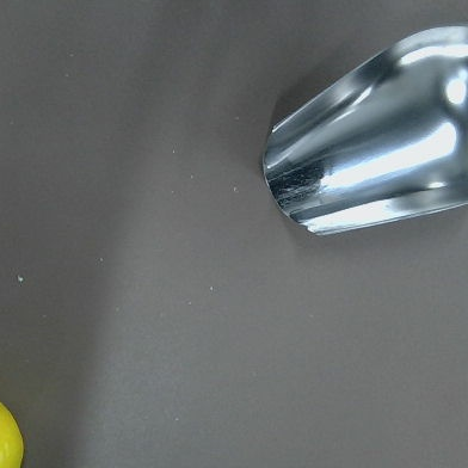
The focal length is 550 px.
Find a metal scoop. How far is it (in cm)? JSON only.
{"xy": [431, 124], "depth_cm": 31.0}
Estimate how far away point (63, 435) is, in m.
0.351
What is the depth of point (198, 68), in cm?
33.1
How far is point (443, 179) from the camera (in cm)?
31.3
